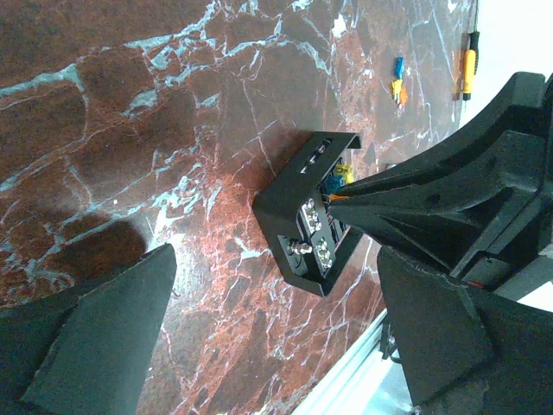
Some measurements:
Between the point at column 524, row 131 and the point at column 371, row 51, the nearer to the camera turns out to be the point at column 524, row 131.
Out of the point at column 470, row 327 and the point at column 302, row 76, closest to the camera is the point at column 470, row 327.
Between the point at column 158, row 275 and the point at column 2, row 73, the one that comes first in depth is the point at column 2, row 73.
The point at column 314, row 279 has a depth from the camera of 24.1 centimetres.
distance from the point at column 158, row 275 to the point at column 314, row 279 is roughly 13.5 centimetres
